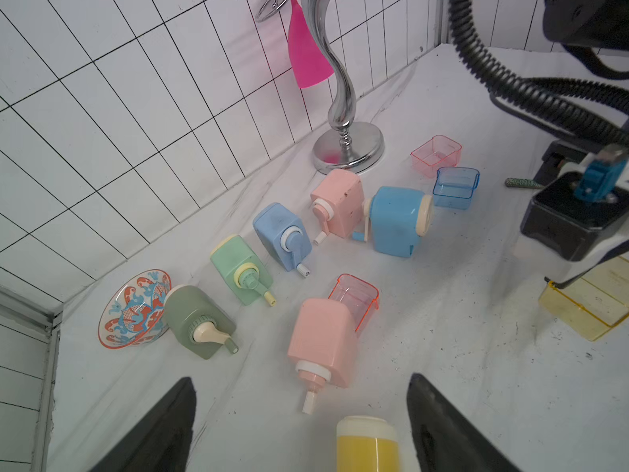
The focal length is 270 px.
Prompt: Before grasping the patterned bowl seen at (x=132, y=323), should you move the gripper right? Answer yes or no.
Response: no

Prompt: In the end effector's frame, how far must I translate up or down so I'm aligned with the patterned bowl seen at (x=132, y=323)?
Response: 0.223 meters down

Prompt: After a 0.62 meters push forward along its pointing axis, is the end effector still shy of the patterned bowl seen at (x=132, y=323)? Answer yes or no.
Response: no

